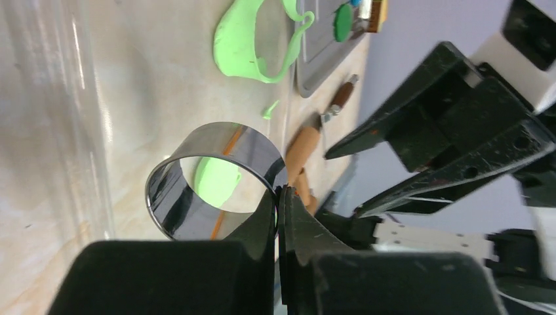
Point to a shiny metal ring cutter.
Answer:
(210, 178)

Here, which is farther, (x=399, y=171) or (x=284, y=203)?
(x=399, y=171)

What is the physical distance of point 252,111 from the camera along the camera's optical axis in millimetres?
317

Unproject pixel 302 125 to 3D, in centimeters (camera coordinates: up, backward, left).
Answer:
(5.1, -45.8, -3.2)

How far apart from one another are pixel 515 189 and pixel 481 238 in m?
0.349

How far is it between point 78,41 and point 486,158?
0.254 m

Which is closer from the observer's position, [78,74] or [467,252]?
[78,74]

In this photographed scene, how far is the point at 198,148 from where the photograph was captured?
0.420ft

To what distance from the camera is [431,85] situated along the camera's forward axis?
0.213m

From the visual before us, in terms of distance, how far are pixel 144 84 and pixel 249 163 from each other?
11.3cm

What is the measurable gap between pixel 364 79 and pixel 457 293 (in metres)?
0.836

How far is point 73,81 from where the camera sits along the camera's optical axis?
0.152 meters

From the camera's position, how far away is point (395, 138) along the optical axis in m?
0.250

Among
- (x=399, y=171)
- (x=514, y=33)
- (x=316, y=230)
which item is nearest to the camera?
(x=316, y=230)

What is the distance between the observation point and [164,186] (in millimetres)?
155

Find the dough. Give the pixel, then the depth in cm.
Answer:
[252, 46], 25.2 cm

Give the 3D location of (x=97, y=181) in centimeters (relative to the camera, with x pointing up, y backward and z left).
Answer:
(-1.5, -17.8, 11.8)

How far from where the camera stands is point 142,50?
183 millimetres

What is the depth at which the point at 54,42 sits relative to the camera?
140 mm
